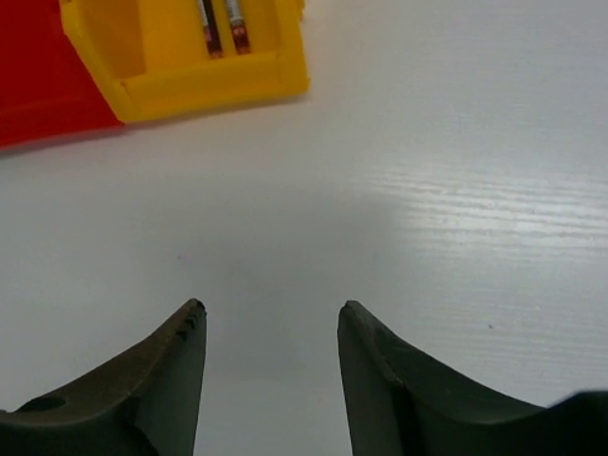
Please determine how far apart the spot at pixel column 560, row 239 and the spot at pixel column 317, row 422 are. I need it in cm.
18.5 centimeters
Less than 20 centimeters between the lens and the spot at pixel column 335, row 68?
no
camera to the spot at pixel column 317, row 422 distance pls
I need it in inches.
12.3 inches
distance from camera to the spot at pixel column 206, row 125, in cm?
32.2 centimeters
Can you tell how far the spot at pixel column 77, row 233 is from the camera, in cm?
33.4 centimeters
